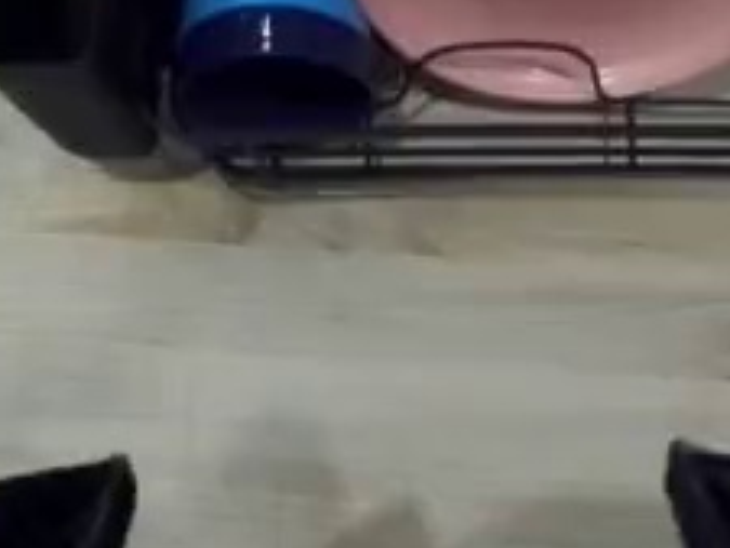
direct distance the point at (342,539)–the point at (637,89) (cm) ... 21.9
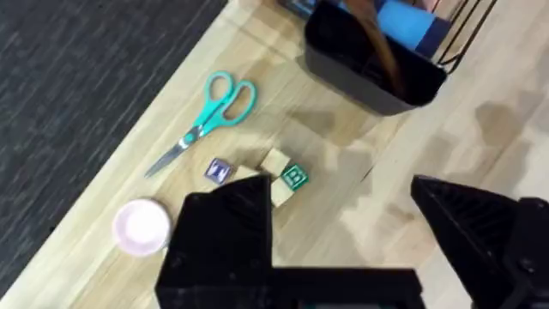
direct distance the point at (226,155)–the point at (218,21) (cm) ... 20.3
